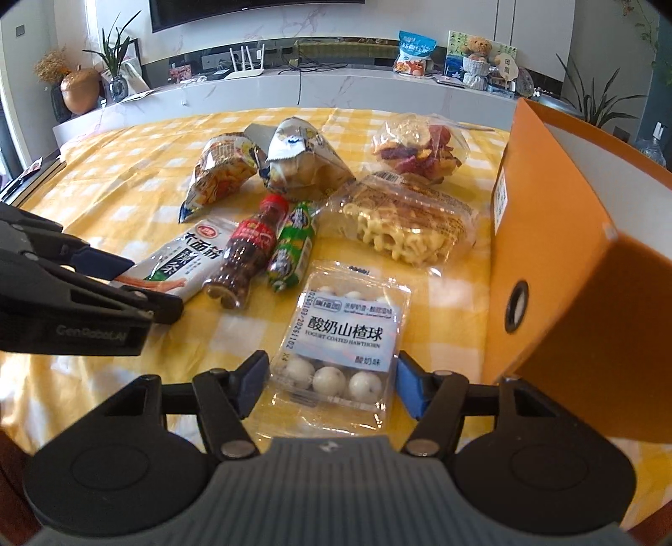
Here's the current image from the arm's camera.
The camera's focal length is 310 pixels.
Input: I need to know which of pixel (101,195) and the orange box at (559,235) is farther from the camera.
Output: pixel (101,195)
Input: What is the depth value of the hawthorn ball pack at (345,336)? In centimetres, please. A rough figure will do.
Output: Approximately 14 cm.
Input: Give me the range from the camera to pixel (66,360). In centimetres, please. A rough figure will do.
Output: The depth is 16 cm.
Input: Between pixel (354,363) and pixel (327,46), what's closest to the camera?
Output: Pixel (354,363) is closer to the camera.
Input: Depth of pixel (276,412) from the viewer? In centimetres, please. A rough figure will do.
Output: 13 cm or so.
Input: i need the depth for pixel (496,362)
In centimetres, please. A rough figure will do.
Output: Roughly 14 cm.
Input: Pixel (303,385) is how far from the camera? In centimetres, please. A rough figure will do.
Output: The depth is 13 cm.
